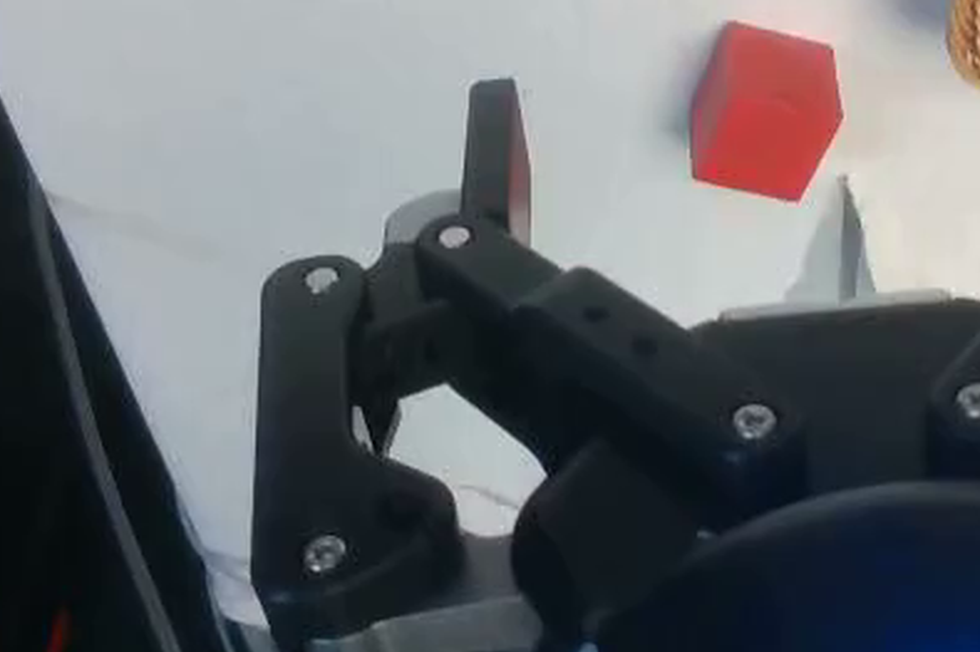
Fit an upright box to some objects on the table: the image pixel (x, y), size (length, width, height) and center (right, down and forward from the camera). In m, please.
red cube: [767, 107]; [0.053, 0.049, 0.050]; [0.113, -0.094, 0.626] m

